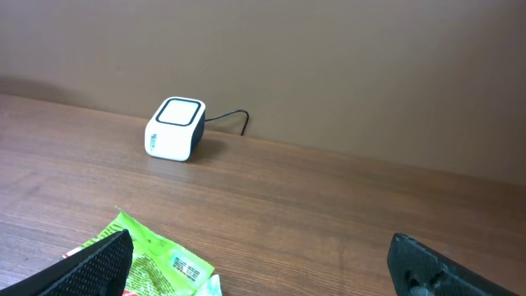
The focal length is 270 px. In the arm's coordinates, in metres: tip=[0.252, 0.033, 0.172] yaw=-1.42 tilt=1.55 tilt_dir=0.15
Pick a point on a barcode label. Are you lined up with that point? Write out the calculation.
Barcode label: at (182, 264)
Where the gripper would land if lowered vertically: below the image
Error right in the image ≈ -0.060 m
Error up in the image ≈ 0.118 m
Image right, in the arm's axes = (cos(yaw), sin(yaw)) = (cos(-1.42), sin(-1.42)) = (0.150, -0.989)
Image up, in the arm's axes = (-sin(yaw), cos(yaw)) = (0.989, 0.150)
Move = error right × image right + error up × image up = -0.060 × (0.150, -0.989) + 0.118 × (0.989, 0.150) = (0.108, 0.077) m
New position = tip + move = (0.252, 0.033) + (0.108, 0.077) = (0.360, 0.110) m
Distance to move = √(0.108² + 0.077²) = 0.133 m
Lined up (within 0.02 m)? 0.133 ≥ 0.02, so no
